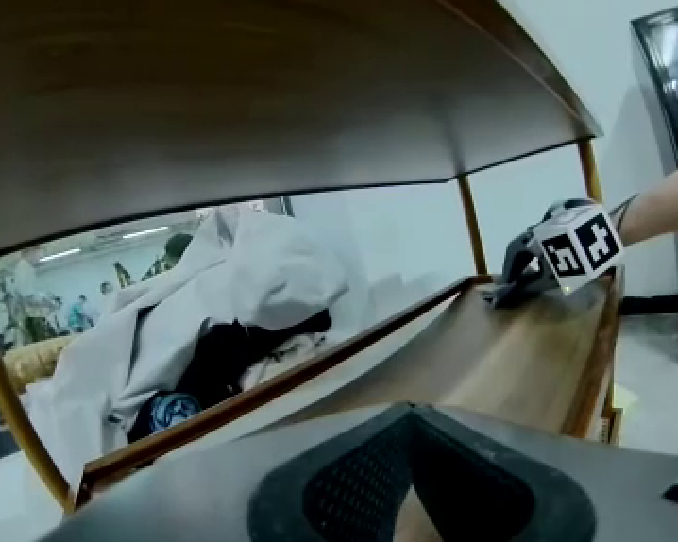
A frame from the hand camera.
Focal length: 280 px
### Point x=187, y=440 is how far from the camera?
Maybe 251 mm.

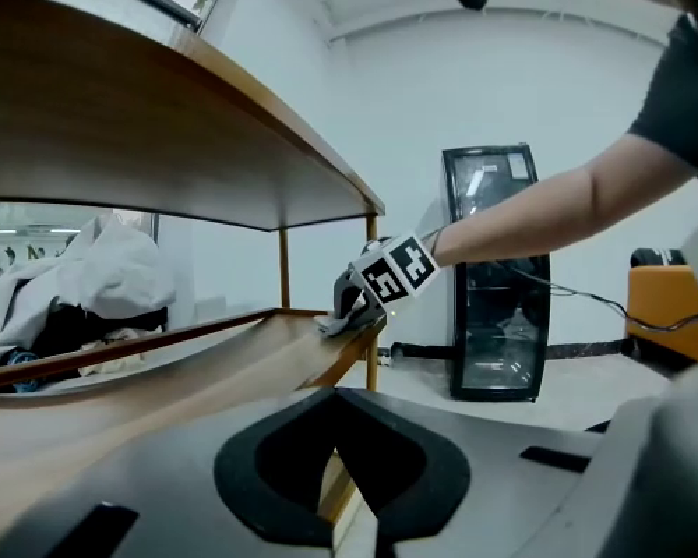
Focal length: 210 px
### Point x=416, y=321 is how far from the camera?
Maybe 1222 mm.

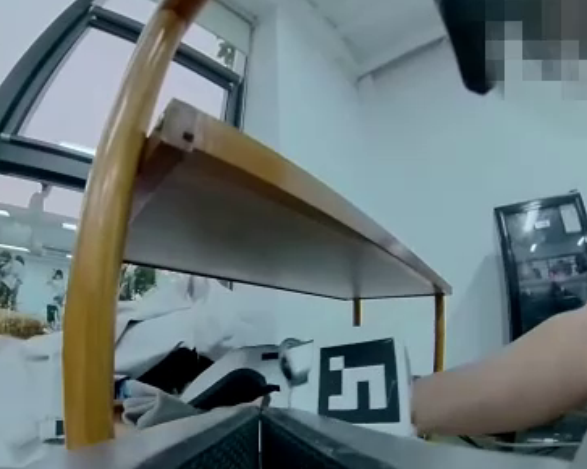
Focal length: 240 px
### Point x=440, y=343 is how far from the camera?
Maybe 509 mm.

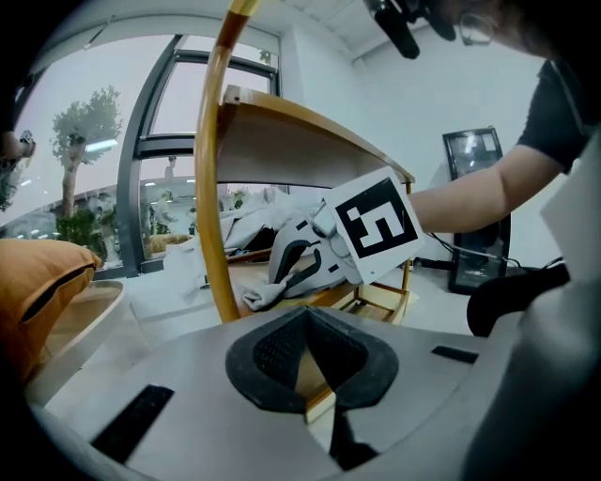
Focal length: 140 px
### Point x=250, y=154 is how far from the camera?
Maybe 186 mm.

